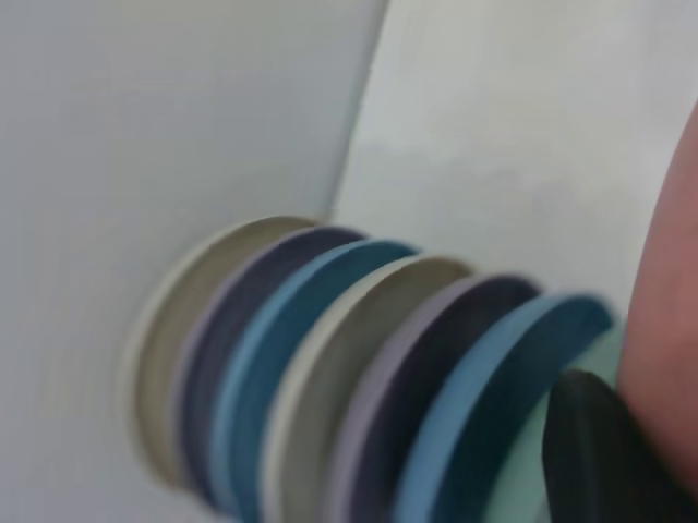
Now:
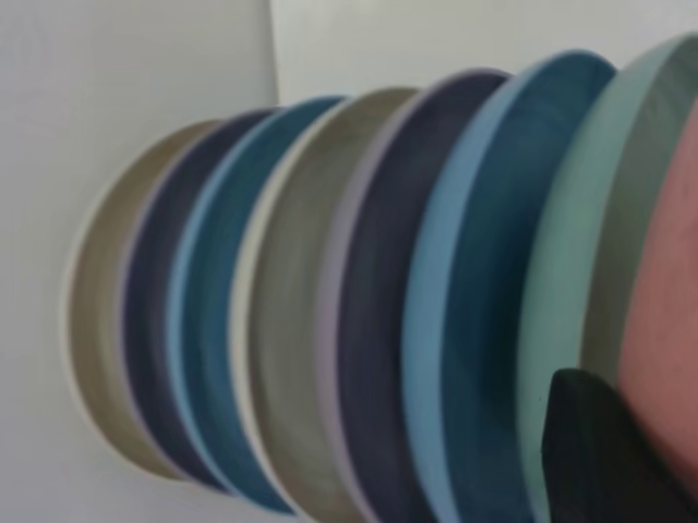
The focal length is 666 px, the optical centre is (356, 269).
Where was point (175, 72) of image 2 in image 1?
[265, 154]
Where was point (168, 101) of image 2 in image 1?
[251, 175]
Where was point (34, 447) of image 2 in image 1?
[43, 424]
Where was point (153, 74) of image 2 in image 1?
[248, 151]
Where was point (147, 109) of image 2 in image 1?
[234, 177]
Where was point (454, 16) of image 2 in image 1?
[501, 196]
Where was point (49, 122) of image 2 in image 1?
[157, 167]
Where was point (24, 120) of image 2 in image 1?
[139, 160]
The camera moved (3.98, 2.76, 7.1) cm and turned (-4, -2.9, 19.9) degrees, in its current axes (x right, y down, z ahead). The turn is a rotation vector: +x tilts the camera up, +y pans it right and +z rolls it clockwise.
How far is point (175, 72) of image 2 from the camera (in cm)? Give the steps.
In image 1: (265, 154)
Lens distortion: small
Corrected for the turn = (265, 154) rotated by (4, 2.9, -19.9) degrees = (256, 140)
Parallax in x = 256 − 175 = 81 px
Pixels from centre = 256 − 356 = -100 px
Depth = (focal length × move right − pixels from centre × move ahead) / parallax = (666 × 3.98 − (-100) × 7.1) / 81 = (2650.68 − (-710)) / 81 = 3360.68 / 81 = 41.5 cm
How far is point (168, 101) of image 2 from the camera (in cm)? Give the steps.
In image 1: (251, 175)
Lens distortion: small
Corrected for the turn = (251, 175) rotated by (4, 2.9, -19.9) degrees = (250, 165)
Parallax in x = 250 − 168 = 82 px
Pixels from centre = 250 − 356 = -106 px
Depth = (focal length × move right − pixels from centre × move ahead) / parallax = (666 × 3.98 − (-106) × 7.1) / 82 = (2650.68 − (-752.6)) / 82 = 3403.28 / 82 = 41.5 cm
